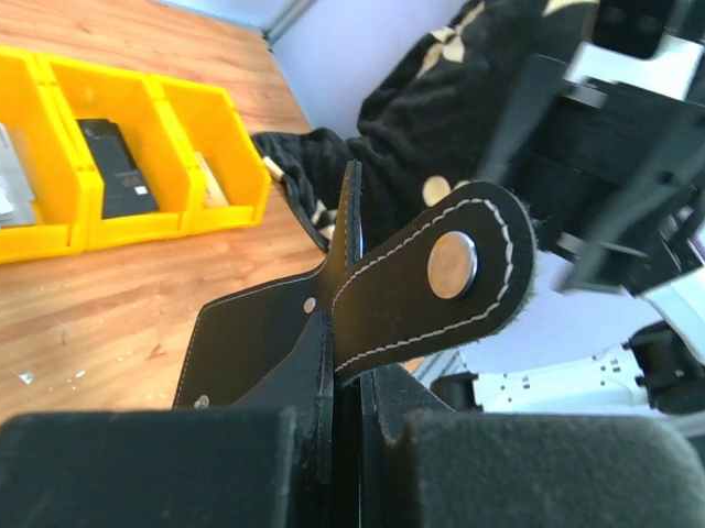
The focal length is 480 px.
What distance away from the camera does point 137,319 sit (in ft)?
1.557

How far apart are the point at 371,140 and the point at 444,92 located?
13.7 cm

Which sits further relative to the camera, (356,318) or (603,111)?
(603,111)

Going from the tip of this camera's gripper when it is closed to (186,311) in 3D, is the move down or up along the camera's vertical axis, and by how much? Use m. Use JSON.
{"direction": "down", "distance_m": 0.033}

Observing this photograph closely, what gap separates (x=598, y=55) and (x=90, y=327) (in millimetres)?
452

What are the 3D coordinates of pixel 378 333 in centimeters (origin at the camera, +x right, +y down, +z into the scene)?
(0.4, 1.2, 8.1)

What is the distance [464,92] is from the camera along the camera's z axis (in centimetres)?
66.3

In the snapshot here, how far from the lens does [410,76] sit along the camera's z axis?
761mm

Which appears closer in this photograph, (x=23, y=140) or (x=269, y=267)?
(x=23, y=140)

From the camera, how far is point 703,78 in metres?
0.285

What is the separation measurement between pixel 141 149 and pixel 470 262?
0.550m

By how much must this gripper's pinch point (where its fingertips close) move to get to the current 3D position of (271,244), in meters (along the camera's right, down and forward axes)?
(-0.116, -0.047, 0.534)

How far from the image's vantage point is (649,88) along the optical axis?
0.839ft

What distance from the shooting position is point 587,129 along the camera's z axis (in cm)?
26.3

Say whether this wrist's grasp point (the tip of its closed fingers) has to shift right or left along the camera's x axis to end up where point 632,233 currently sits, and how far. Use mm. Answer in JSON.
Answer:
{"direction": "right", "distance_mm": 147}

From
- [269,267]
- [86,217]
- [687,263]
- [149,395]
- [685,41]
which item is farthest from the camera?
[269,267]

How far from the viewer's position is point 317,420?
7.5 centimetres

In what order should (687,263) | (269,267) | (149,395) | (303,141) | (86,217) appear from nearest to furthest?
(687,263) → (86,217) → (149,395) → (269,267) → (303,141)

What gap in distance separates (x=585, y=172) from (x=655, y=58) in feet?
0.224

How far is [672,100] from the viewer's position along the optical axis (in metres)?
0.237

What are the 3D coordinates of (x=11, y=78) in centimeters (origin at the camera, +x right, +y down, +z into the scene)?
(-30.8, -16.7, 42.6)

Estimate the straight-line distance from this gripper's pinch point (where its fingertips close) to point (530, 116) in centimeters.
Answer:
17.8

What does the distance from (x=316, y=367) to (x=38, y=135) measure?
44.8cm

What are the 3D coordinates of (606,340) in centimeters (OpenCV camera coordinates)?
(45.4, 13.7, 84.5)

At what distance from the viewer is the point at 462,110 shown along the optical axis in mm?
664

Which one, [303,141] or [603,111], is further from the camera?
[303,141]

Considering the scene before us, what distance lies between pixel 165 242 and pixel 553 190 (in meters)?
0.426
